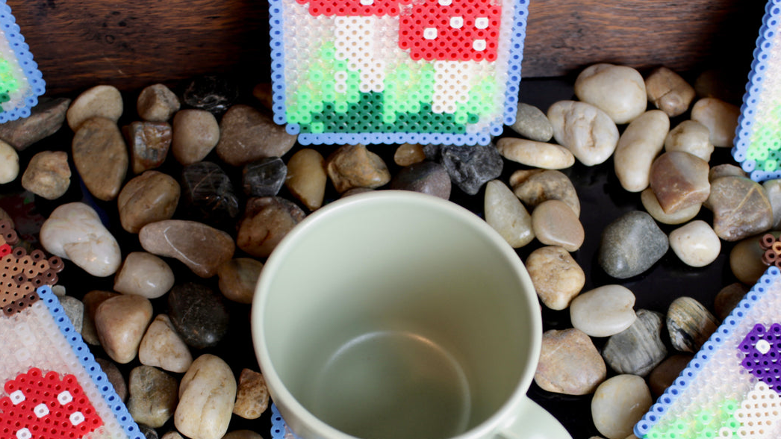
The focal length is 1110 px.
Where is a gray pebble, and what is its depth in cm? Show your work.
Position in the image: (632, 245)
Endpoints: (603, 269), (657, 224)
Apparent size = √((657 - 603)² + (269 - 224)²) = 70 px
True size ≈ 3.0 cm
Depth = focal length · true size / apparent size = 1110 · 3.0 / 70 = 47.6 cm
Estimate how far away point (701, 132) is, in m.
0.500
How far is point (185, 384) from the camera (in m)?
0.443
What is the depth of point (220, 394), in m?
0.440
